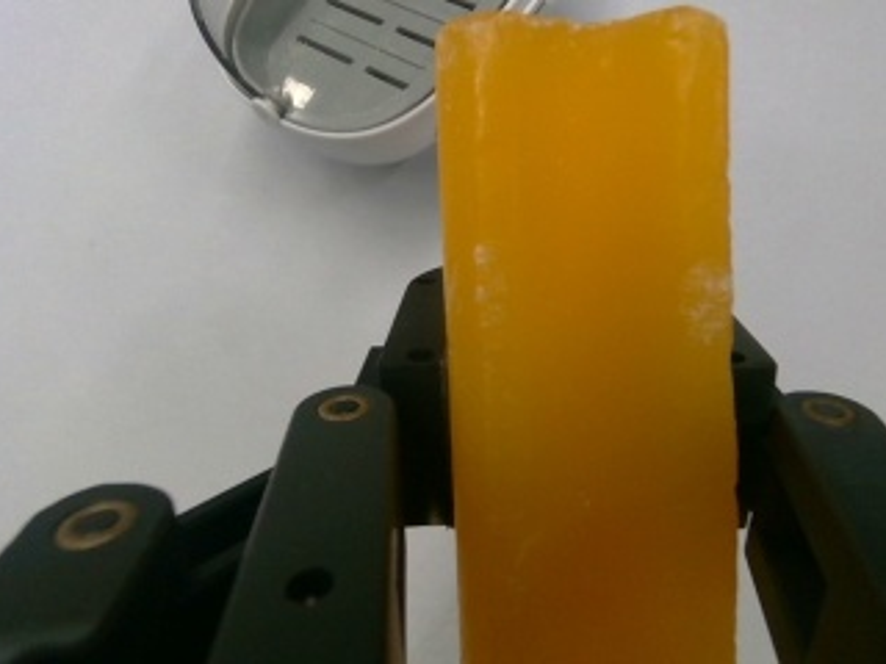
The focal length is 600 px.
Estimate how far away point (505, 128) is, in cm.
7.1
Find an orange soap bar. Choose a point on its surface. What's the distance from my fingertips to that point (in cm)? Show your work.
Where the fingertips would meet: at (539, 306), depth ≈ 10.8 cm
Orange soap bar: at (582, 106), depth ≈ 7.1 cm
Forward = object depth − fingertip depth = 7.1 − 10.8 = -3.7 cm
Right of the fingertips ≈ 0.4 cm
Down from the fingertips ≈ -2.2 cm
Distance = √(forward² + right² + down²) = √((-3.7)² + 0.4² + (-2.2)²) = 4.3 cm
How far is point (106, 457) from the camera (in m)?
0.203
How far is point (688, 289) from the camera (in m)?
0.073
